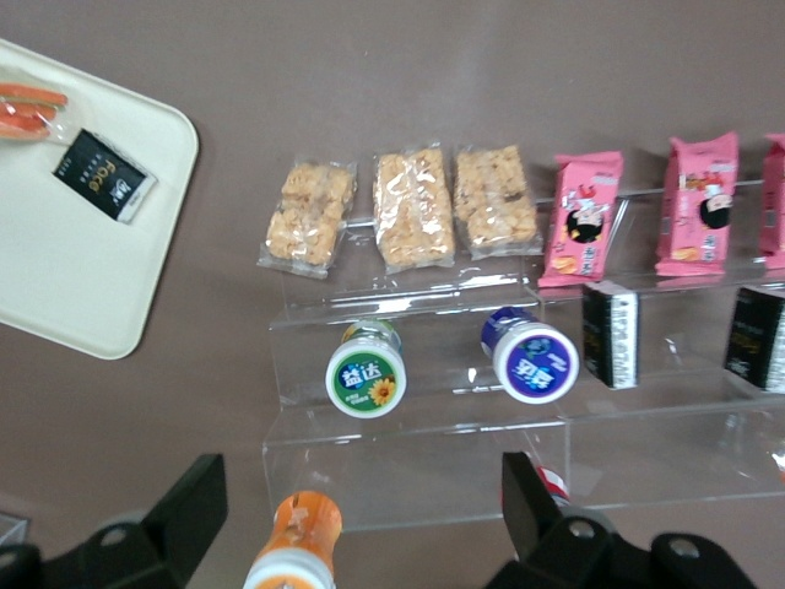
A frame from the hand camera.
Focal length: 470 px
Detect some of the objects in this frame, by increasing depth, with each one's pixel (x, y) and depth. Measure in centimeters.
1. orange capped bottle: [297, 554]; 29.0 cm
2. blue lidded bottle: [535, 363]; 32.2 cm
3. black packet: [610, 312]; 34.6 cm
4. black packet: [756, 344]; 36.3 cm
5. pink snack bag: [700, 177]; 40.1 cm
6. pink snack bag: [583, 211]; 40.6 cm
7. packaged rice cracker: [496, 211]; 42.5 cm
8. packaged rice cracker: [307, 225]; 42.7 cm
9. packaged rice cracker: [412, 199]; 43.5 cm
10. black packet: [92, 167]; 43.7 cm
11. white tray: [72, 275]; 48.2 cm
12. clear acrylic display stand: [691, 430]; 49.7 cm

